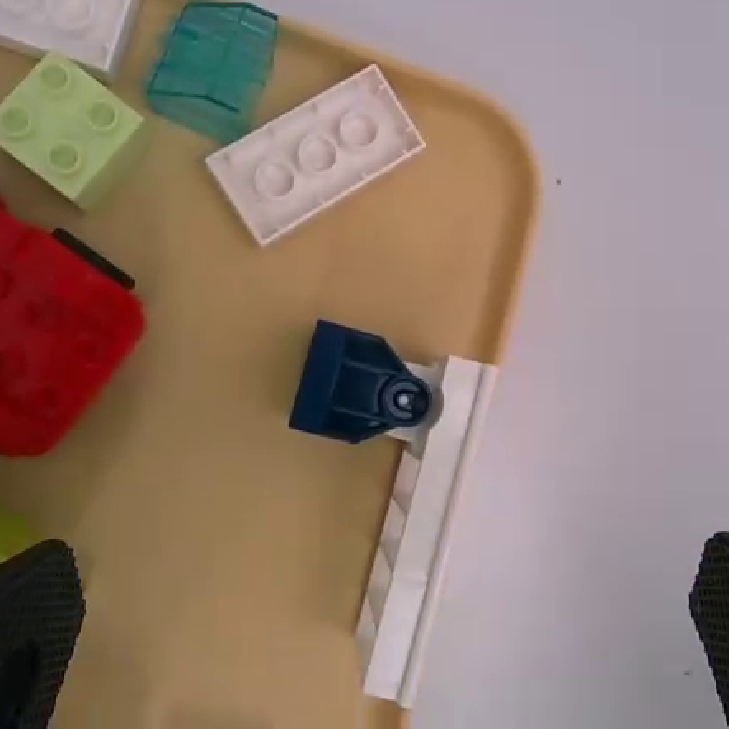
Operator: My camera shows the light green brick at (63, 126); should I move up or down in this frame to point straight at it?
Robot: up
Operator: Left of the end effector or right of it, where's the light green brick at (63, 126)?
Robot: left
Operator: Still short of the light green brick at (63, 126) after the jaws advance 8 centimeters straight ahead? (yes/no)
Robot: yes
